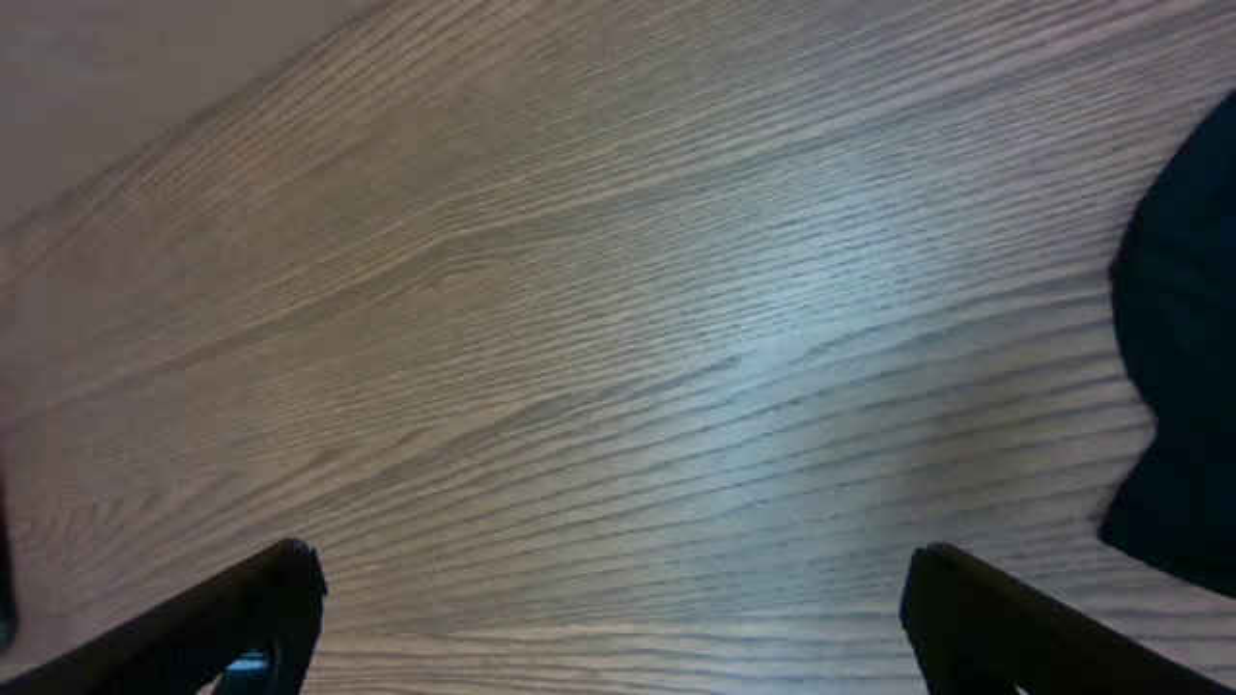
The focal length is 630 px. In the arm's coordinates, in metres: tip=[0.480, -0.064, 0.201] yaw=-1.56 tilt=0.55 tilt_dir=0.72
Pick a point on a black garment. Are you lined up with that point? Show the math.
Black garment: pixel (1169, 522)
Where the gripper would land: (783, 414)
Offset right in the image ~ 0.141 m
Offset up in the image ~ -0.032 m
Image right, in the arm's axes = (cos(yaw), sin(yaw)) = (cos(-1.56), sin(-1.56)) = (0.011, -1.000)
Image up, in the arm's axes = (-sin(yaw), cos(yaw)) = (1.000, 0.011)
Move = offset right * image right + offset up * image up = 0.141 * (0.011, -1.000) + (-0.032) * (1.000, 0.011) = (-0.030, -0.141) m
New position = tip + move = (0.480, -0.064) + (-0.030, -0.141) = (0.450, -0.205) m
Length of the move = sqrt((-0.030)**2 + (-0.141)**2) = 0.144 m
Lined up (within 0.02 m)? 0.144 >= 0.02, so no
